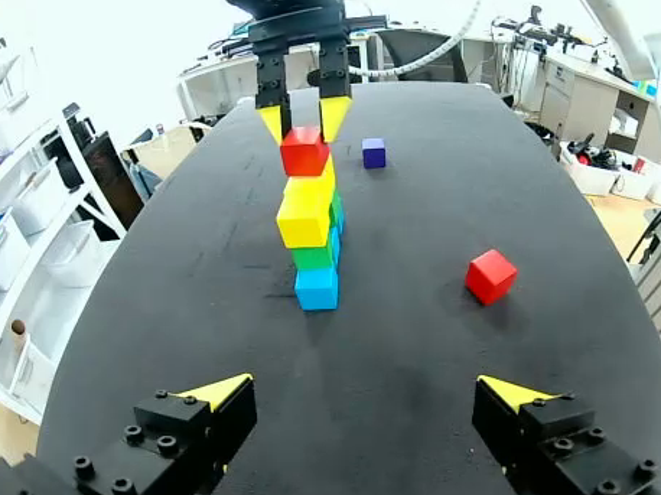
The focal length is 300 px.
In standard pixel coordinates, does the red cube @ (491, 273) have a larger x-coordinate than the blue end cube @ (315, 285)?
yes

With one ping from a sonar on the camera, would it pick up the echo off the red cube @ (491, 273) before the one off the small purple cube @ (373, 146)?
yes

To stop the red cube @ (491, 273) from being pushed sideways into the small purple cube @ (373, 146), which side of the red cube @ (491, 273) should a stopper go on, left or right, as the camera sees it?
left

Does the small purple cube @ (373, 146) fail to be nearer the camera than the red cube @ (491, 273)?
yes

